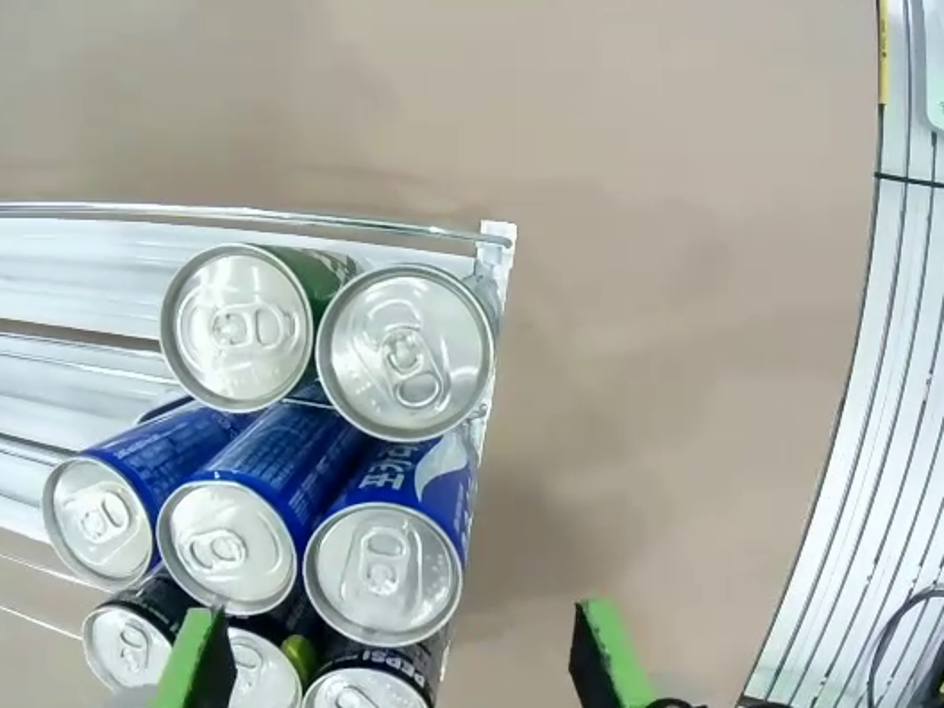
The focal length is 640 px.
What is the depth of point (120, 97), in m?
0.315
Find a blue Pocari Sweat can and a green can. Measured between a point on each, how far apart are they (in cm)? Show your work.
Blue Pocari Sweat can: pixel (235, 526), depth ≈ 20.8 cm
Green can: pixel (244, 304), depth ≈ 18.9 cm
Gap across the image ≈ 7.1 cm
Depth gap = 20.8 - 18.9 = 1.9 cm
Straight-line distance = √(gap across the image² + depth gap²) = √(7.1² + 1.9²) = 7.3 cm
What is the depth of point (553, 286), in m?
0.310
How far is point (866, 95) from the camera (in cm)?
25.6
